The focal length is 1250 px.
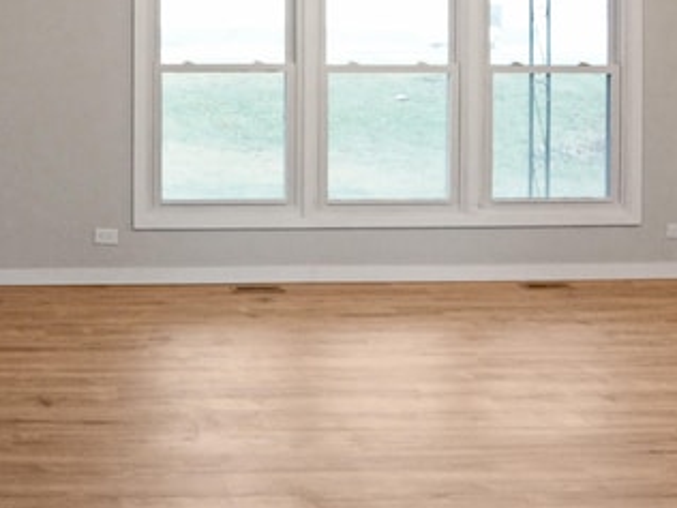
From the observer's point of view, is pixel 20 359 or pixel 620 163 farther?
pixel 620 163

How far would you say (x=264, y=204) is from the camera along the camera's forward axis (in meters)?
7.61

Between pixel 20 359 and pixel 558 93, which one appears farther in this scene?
pixel 558 93

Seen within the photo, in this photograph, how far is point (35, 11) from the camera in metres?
7.23

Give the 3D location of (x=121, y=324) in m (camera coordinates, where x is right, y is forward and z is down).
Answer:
(-1.09, 6.25, 0.35)

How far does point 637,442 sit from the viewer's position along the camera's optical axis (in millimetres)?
4331

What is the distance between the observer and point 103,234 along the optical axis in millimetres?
7411

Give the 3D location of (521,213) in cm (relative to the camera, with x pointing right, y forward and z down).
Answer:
(112, 776, -25)

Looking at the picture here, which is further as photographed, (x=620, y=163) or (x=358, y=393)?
(x=620, y=163)

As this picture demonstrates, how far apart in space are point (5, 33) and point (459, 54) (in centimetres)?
273

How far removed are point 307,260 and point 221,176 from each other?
2.39 feet

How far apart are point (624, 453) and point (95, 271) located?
4.05m

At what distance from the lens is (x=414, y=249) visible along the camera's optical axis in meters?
7.69

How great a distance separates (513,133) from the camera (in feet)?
25.6

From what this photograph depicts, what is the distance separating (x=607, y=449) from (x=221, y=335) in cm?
232

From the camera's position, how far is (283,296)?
23.4ft

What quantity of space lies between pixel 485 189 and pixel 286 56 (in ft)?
4.84

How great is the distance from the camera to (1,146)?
7.28m

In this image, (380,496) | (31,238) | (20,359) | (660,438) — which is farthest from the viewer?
(31,238)

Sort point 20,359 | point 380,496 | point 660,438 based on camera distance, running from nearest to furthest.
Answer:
point 380,496 < point 660,438 < point 20,359

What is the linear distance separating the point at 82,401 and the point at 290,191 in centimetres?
310

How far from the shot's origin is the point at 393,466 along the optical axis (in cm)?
400

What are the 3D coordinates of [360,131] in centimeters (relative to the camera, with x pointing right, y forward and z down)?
(14, 768, -75)
